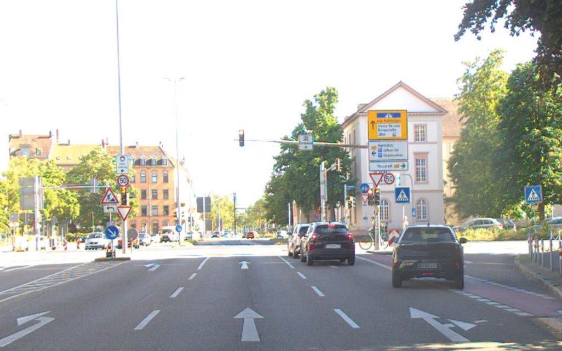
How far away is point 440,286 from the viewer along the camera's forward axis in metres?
22.1

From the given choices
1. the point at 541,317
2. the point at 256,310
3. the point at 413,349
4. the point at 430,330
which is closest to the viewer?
the point at 413,349

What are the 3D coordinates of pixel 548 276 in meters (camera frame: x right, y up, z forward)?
(7.27, -2.61, 23.67)

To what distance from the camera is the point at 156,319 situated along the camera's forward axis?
1486 cm

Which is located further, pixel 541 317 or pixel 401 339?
pixel 541 317

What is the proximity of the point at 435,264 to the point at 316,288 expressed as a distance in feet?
9.60

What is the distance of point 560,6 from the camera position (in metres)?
12.6

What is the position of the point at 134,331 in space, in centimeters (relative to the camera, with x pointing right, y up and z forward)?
(-216, -220, 1309)

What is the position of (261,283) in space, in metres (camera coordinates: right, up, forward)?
(-0.52, -2.72, 23.31)

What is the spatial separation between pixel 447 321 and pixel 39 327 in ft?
21.4

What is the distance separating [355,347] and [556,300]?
27.4 feet

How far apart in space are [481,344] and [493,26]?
20.1ft

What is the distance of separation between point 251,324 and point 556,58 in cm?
600

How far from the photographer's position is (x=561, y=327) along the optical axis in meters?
12.9

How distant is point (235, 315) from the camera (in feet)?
49.2

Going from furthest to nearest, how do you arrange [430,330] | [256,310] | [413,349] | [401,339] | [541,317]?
[256,310], [541,317], [430,330], [401,339], [413,349]

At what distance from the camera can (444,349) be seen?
1093 cm

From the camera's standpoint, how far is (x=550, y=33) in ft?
42.3

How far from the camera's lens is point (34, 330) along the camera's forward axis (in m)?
13.6

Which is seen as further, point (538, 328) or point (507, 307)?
point (507, 307)

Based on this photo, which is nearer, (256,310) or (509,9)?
(509,9)

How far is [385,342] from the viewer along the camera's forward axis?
1166cm

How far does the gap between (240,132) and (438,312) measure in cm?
3027
